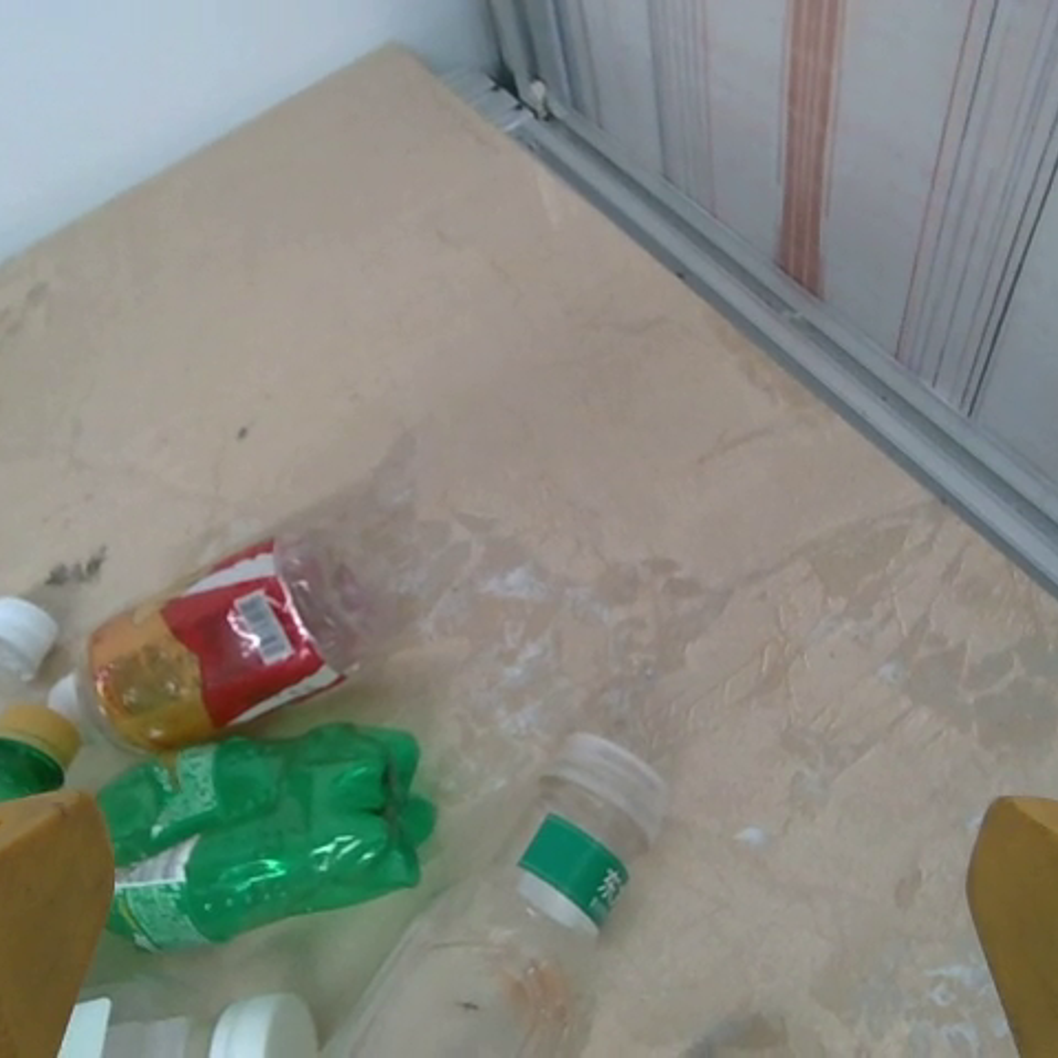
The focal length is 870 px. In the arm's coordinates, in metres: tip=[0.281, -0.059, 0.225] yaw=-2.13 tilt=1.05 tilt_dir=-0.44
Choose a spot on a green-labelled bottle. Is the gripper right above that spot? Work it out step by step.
Green-labelled bottle: pixel (241, 836)
Where the gripper would land: (684, 994)
Offset right in the picture ≈ -0.133 m
Offset up in the picture ≈ 0.043 m
Picture right, in the arm's axes = (cos(yaw), sin(yaw)) = (cos(-2.13), sin(-2.13)) = (-0.531, -0.848)
Picture up, in the arm's axes = (-sin(yaw), cos(yaw)) = (0.848, -0.531)
Move = offset right × picture right + offset up × picture up = -0.133 × (-0.531, -0.848) + 0.043 × (0.848, -0.531) = (0.107, 0.090) m
Target = tip + move = (0.281, -0.059) + (0.107, 0.090) = (0.388, 0.031) m
Length of the move = √(0.107² + 0.090²) = 0.140 m
Lined up (within 0.02 m)? 0.140 ≥ 0.02, so no
